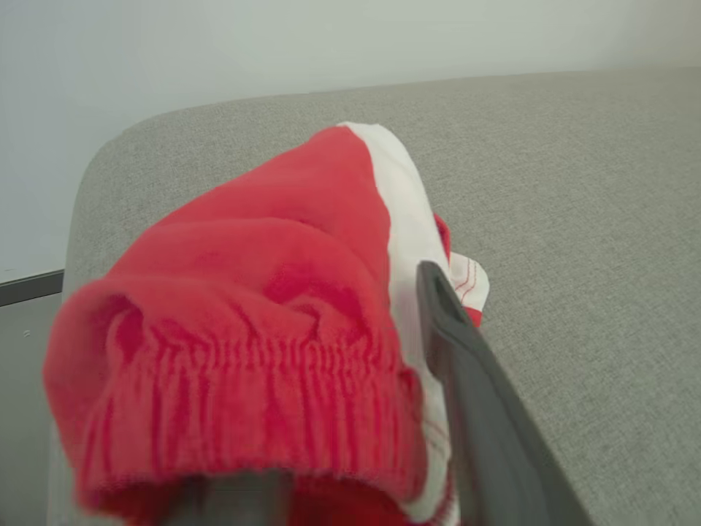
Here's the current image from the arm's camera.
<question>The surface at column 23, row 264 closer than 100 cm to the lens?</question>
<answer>Yes.</answer>
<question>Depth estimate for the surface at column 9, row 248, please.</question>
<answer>Approx. 53.0 cm.</answer>
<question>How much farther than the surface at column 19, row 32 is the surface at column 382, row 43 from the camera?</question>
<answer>Approx. 9.8 cm.</answer>
